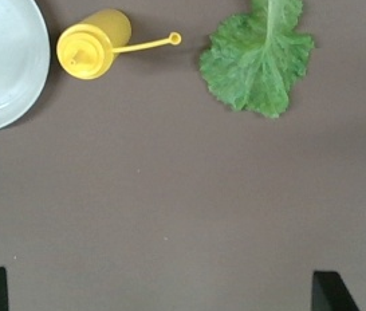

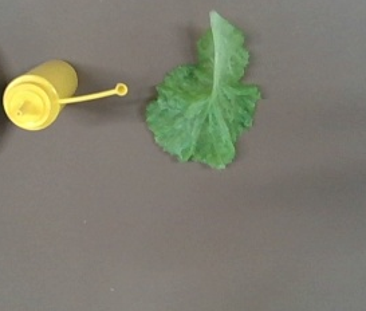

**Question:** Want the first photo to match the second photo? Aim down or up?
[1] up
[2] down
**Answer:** [1]

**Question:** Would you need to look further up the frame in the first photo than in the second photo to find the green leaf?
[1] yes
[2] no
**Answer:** [1]

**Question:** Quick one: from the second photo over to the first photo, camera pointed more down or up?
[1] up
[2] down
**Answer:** [2]

